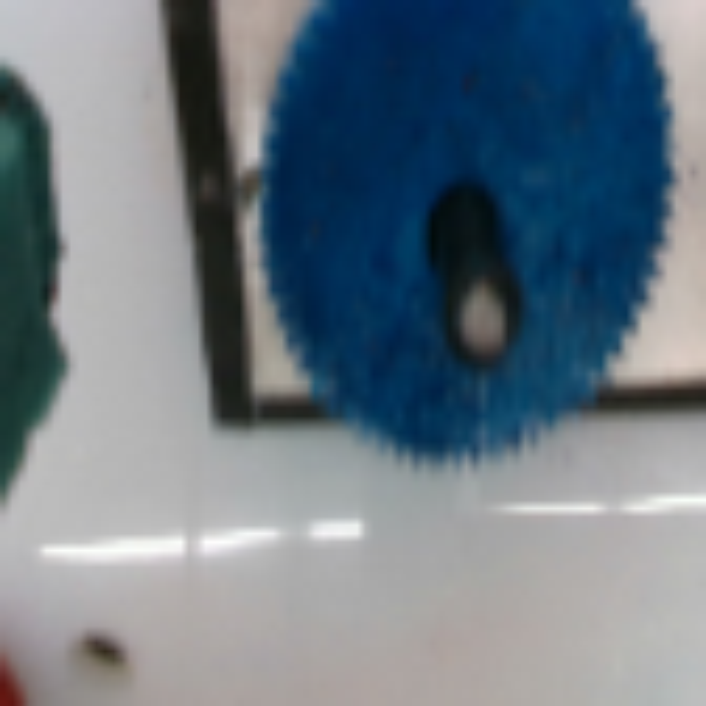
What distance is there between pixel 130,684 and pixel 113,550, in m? Close to 0.112m.
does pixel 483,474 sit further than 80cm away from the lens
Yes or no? No
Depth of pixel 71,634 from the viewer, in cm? Its depth is about 39.9cm.
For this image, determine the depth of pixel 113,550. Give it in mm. Roughly 381mm from the viewpoint.
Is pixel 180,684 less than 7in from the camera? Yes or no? No
